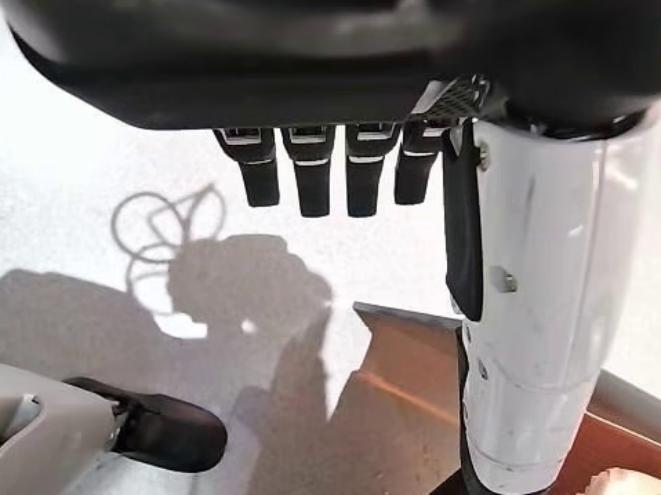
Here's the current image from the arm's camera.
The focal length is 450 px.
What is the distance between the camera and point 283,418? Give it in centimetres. 46.8 centimetres
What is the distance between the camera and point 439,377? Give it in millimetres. 534 millimetres
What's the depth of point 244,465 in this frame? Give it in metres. 0.447 metres
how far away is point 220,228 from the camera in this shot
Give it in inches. 19.4 inches
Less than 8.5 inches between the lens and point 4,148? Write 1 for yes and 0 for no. 0
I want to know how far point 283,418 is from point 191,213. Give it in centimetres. 24.1 centimetres
